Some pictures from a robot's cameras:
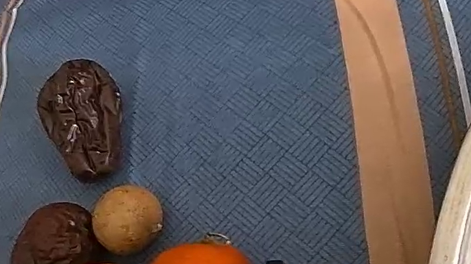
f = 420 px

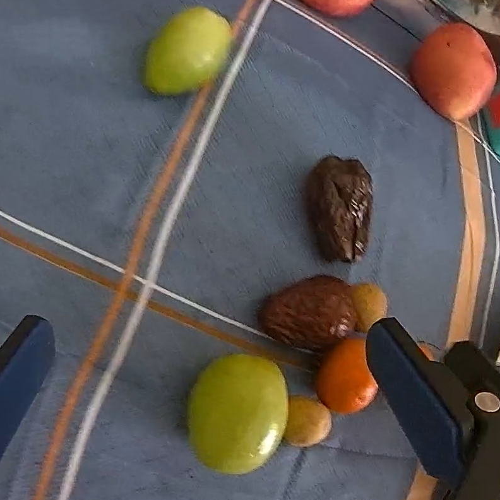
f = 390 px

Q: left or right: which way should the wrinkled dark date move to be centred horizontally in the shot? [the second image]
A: Left
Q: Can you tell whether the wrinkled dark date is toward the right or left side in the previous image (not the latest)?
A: Left
